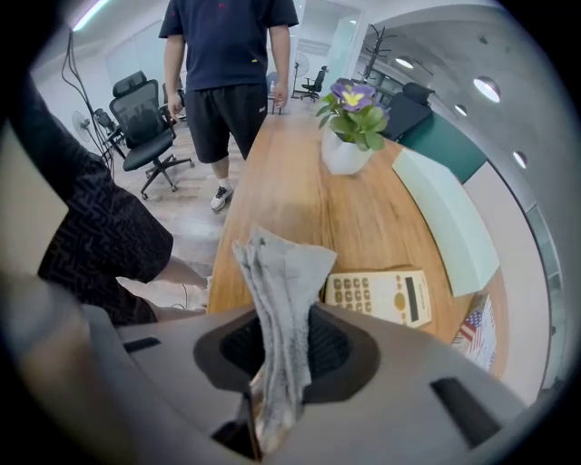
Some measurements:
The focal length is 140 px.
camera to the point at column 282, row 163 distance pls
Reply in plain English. From the viewpoint of this photo, the point at column 282, row 163 is 24.8 cm away.
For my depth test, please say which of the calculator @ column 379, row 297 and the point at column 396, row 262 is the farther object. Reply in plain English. Of the calculator @ column 379, row 297 and the point at column 396, row 262, the more remote from the camera is the point at column 396, row 262.
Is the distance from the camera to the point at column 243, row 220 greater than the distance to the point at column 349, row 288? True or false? true
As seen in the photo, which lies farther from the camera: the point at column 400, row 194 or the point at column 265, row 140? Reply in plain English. Of the point at column 400, row 194 and the point at column 265, row 140, the one sitting further away is the point at column 265, row 140.
